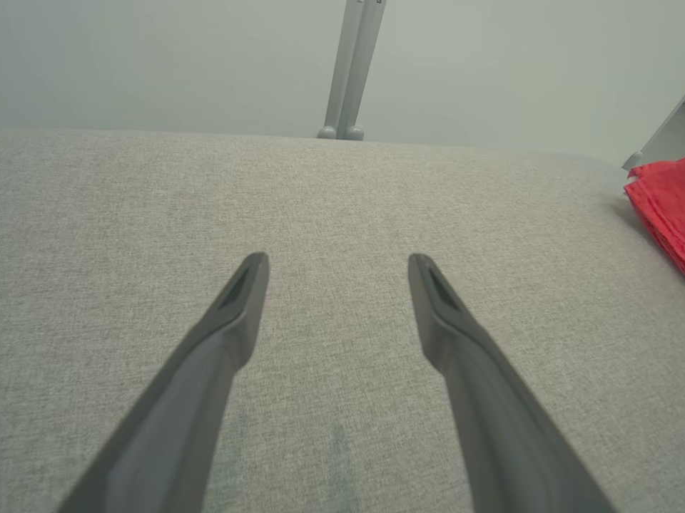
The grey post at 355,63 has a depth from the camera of 621 mm.
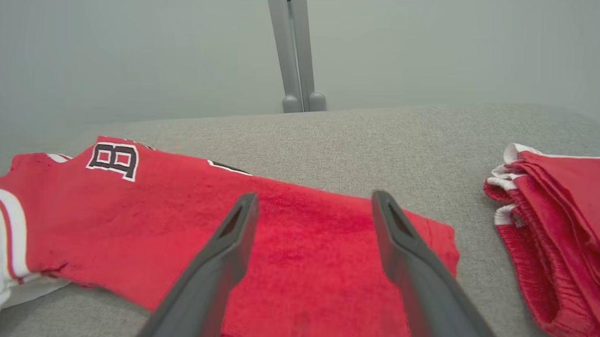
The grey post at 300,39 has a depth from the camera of 565 mm.
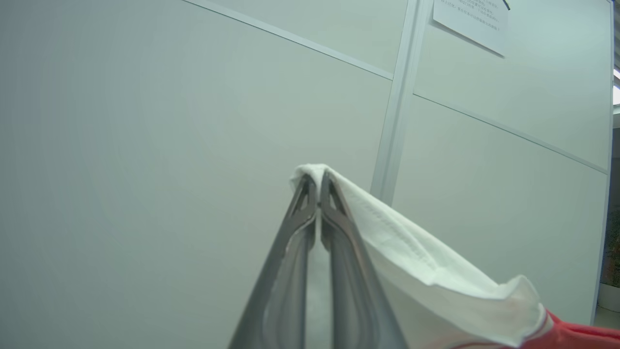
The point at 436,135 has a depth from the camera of 526 mm.
